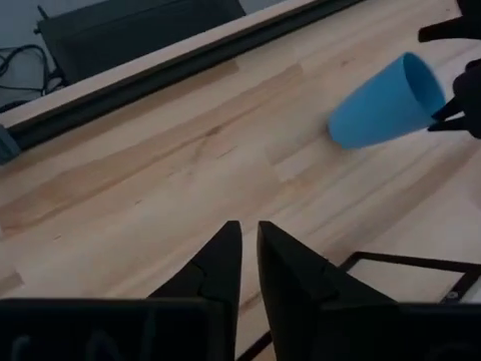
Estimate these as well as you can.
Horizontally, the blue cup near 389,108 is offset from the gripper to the right.
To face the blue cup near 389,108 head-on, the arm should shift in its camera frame up.
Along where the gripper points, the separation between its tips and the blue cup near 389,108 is 8.9in.
